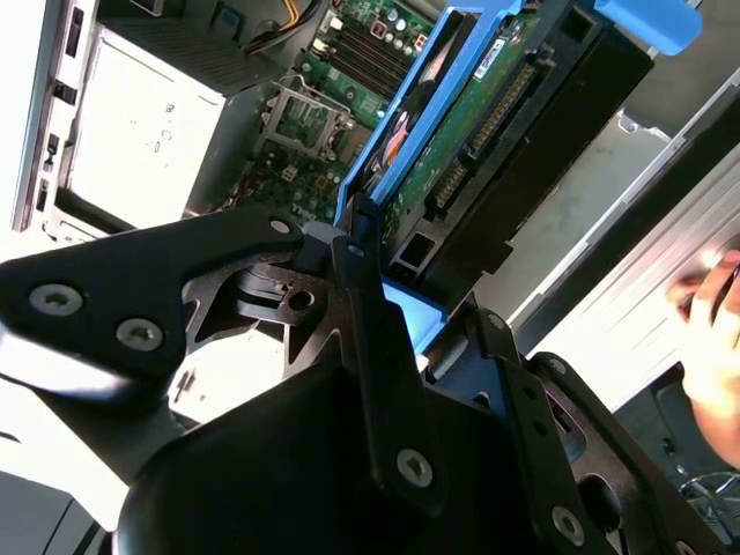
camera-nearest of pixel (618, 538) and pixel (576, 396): pixel (618, 538)
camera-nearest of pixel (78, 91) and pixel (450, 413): pixel (450, 413)
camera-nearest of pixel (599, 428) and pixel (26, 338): pixel (26, 338)
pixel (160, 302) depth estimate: 75 mm
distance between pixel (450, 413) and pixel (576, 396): 42 mm
